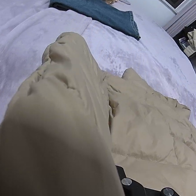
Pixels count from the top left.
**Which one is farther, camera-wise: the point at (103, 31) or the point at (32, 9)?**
point at (103, 31)

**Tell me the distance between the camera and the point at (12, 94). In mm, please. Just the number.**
199

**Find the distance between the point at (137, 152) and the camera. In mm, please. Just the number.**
175

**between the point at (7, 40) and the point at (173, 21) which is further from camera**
point at (173, 21)

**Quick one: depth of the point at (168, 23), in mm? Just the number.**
1558

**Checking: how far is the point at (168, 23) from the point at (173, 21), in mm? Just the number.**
102

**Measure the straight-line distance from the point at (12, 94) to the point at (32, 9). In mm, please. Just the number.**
335

